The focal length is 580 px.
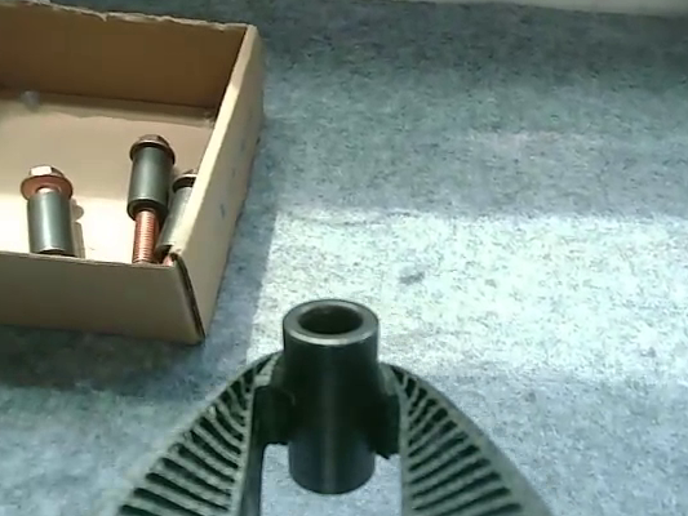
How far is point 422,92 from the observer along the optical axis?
1.151ft

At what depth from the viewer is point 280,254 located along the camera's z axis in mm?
264

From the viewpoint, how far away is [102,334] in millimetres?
233

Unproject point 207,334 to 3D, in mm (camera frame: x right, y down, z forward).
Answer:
(-54, 30, 233)

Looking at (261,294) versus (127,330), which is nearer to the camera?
(127,330)

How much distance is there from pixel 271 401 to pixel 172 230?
156 millimetres

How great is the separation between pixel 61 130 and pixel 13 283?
0.126 metres

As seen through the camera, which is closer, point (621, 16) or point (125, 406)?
point (125, 406)

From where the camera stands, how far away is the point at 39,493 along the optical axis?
19.3cm

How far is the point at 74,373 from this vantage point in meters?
0.221

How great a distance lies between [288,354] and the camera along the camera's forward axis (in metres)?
0.105

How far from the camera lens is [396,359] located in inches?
9.11

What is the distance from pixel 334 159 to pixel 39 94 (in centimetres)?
16.5

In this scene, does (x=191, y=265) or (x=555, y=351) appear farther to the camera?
(x=555, y=351)

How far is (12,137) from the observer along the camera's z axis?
301mm

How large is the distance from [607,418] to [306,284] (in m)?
0.131

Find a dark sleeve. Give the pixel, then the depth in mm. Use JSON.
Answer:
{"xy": [329, 397], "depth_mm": 102}

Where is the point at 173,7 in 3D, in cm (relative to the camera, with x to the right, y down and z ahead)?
(-11.4, -16.9, 39.9)
